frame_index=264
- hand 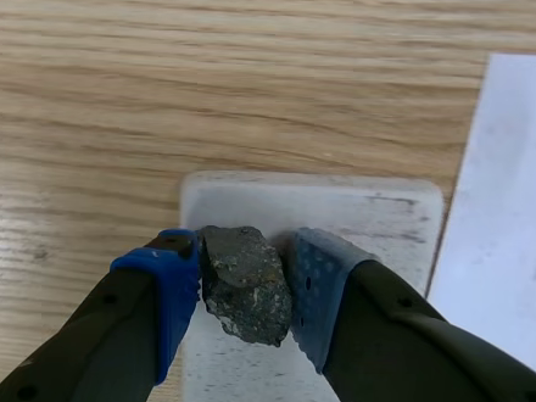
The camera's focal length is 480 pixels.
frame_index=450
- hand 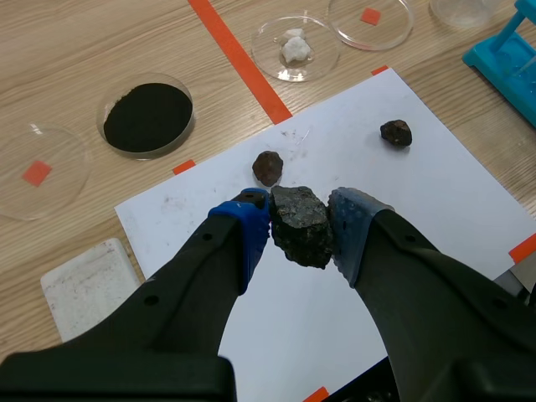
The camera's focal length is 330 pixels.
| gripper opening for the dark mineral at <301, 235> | 2.4cm |
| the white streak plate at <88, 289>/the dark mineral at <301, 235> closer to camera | The dark mineral |
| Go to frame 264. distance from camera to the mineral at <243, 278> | 12.0cm |
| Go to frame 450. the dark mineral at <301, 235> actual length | 3.4cm |
